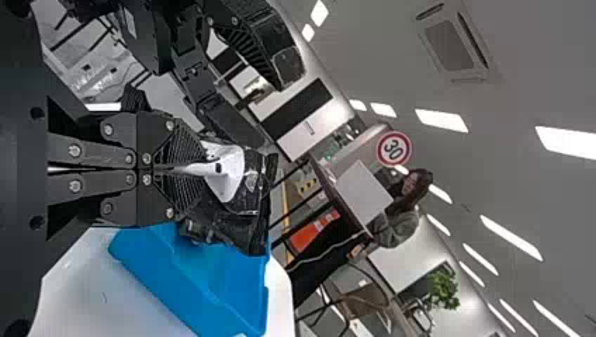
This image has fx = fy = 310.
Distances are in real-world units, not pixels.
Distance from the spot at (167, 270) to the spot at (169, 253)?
~0.02 m
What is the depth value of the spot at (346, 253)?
~2.05 m
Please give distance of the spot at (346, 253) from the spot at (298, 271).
~0.35 m
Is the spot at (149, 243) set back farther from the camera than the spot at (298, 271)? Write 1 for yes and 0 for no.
0
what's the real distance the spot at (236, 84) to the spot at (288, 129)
~1.46 m
